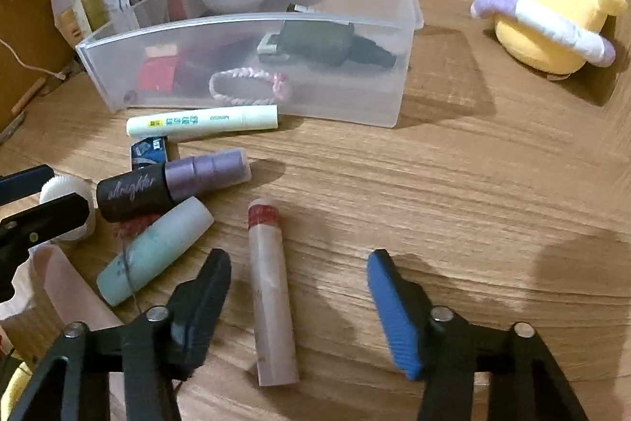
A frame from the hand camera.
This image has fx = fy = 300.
Prompt: Looking at this photo, what's the depth of the pale green tube at (201, 122)?
Response: 18.0 centimeters

Prompt: Do you know how wide the pink lip tube at (270, 297) is?
Response: 1.5 centimeters

Prompt: Which is closer to the camera if you compare the pink lip tube at (270, 297) and the dark green bottle?
Response: the pink lip tube

Prompt: camera to the teal tube at (153, 251) distance pls
Response: 12.7 centimeters

Prompt: What's the as-the-crow-flies distance from the pale green tube at (201, 122) to the dark green bottle at (317, 42)?
Response: 8.7 centimeters

